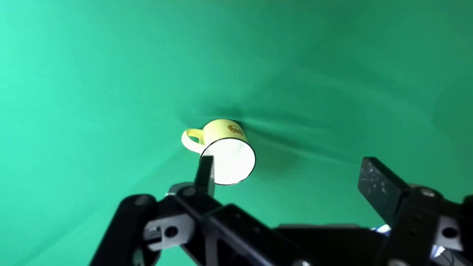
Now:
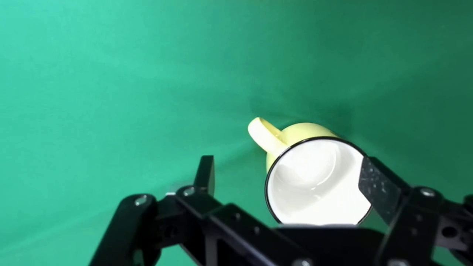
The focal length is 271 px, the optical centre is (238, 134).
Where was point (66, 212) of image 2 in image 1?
[89, 210]
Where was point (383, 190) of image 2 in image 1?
on the gripper
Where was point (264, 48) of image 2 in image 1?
[176, 85]
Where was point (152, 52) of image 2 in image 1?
[107, 106]
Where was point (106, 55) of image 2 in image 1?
[78, 116]
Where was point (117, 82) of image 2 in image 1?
[91, 130]
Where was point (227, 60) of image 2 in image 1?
[156, 98]
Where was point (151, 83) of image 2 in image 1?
[114, 124]
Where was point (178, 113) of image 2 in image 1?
[137, 135]
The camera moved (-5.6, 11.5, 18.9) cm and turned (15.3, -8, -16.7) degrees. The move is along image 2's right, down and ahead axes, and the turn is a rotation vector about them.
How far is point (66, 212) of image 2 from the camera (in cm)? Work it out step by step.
Same point in image 1: (89, 210)
Lens distortion: small
With the camera's turn undone = (89, 210) rotated by (-15.3, 8, 16.7) degrees = (98, 242)
Shift in x = 98 - 66 = 32 px
Pixels from centre = 98 - 238 = -140 px
Depth = (focal length × move right - pixels from centre × move ahead) / shift = (271 × (-5.6) - (-140) × 18.9) / 32 = (-1517.6 - (-2646)) / 32 = 1128.4 / 32 = 35.3 cm
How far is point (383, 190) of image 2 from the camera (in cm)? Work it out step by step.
Same point in image 1: it moves with the camera, so can't triangulate
Estimated depth ≈ 13.6 cm
